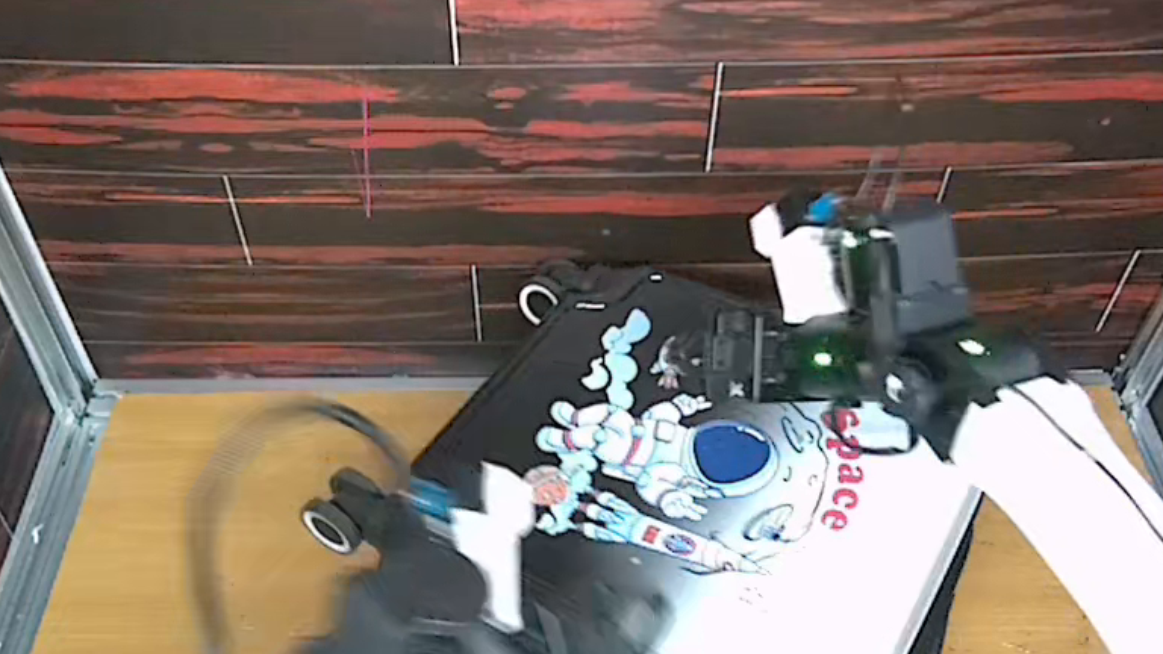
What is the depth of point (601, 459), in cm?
86.9
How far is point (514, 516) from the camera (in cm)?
62.8
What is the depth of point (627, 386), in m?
0.918
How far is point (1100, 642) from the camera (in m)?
0.560
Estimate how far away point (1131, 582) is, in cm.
53.4
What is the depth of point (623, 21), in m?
0.920
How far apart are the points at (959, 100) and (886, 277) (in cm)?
40.2
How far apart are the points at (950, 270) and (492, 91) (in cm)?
46.9
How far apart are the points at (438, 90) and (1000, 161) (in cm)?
52.4
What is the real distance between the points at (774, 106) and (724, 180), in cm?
7.6
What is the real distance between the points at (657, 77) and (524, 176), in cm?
15.8
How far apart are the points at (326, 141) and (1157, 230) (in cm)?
81.4
